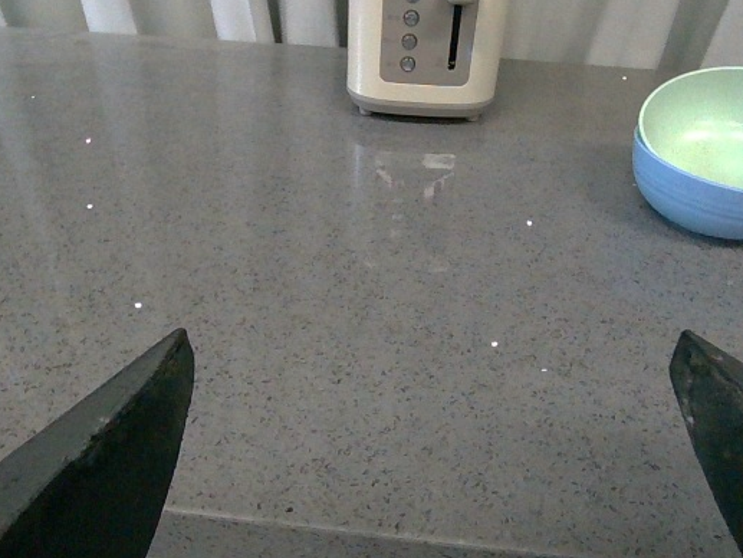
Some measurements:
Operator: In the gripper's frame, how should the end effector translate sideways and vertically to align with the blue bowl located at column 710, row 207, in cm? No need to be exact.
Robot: 22 centimeters right; 11 centimeters down
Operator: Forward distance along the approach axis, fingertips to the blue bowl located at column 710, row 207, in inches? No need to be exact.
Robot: roughly 10 inches
